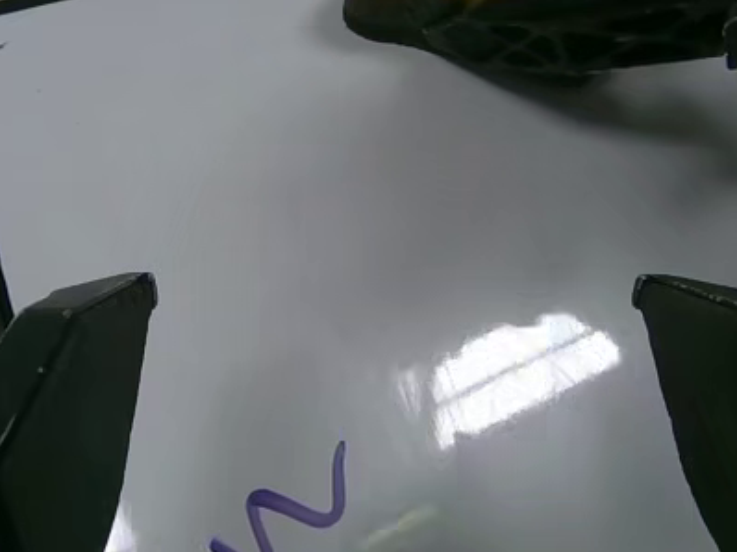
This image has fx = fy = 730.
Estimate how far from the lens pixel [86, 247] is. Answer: Around 16.7 cm.
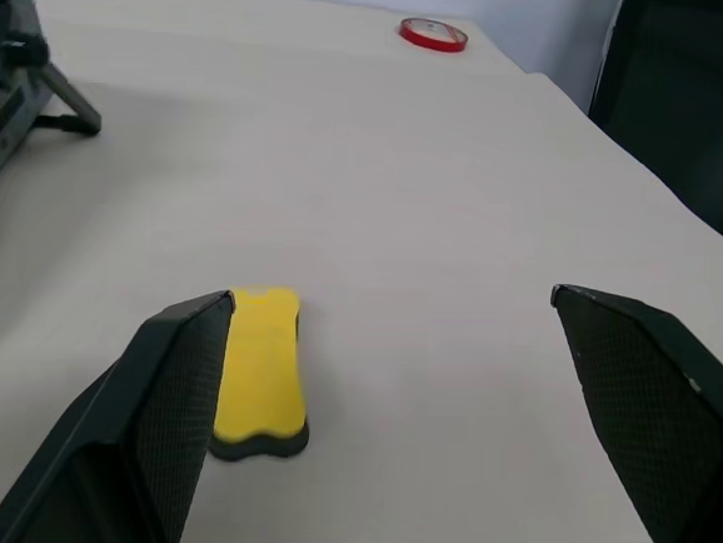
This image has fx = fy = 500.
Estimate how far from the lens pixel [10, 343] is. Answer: Around 18.3 cm.
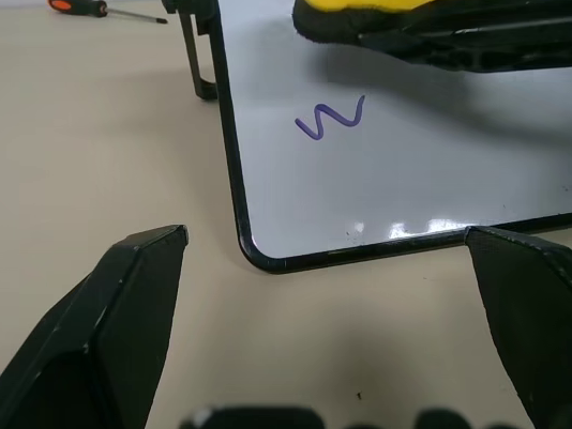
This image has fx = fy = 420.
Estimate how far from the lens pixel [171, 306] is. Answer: Around 9.3 cm.
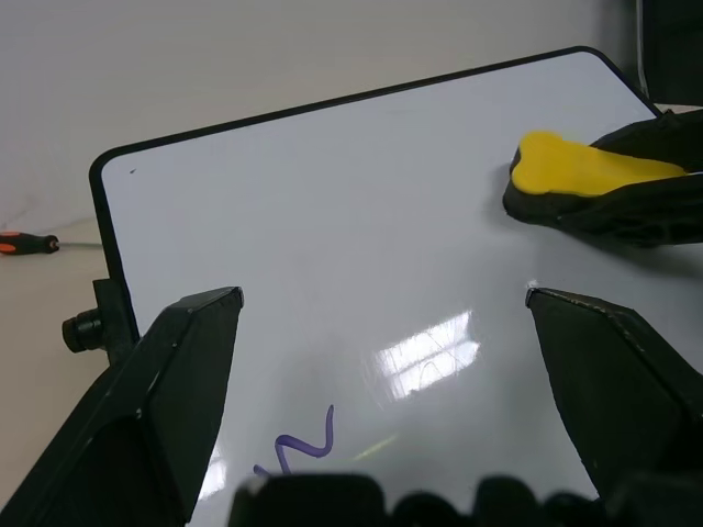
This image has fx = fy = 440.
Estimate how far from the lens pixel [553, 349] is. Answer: Around 9.5 cm.
